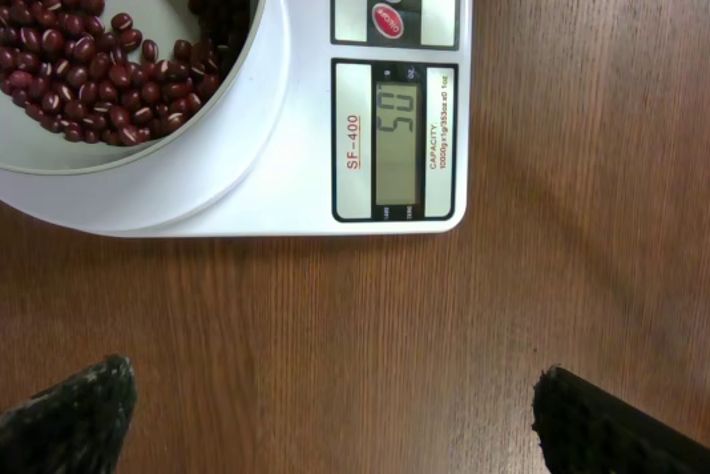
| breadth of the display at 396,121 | 1.8cm. |
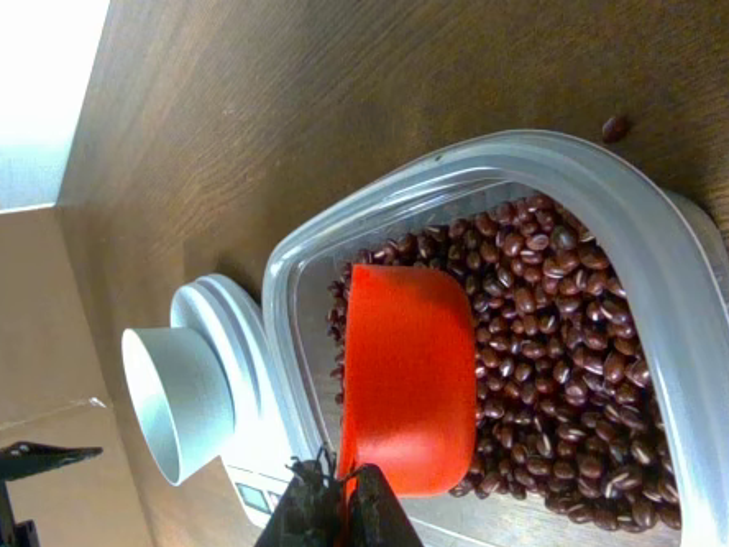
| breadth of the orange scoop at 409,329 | 2.9cm. |
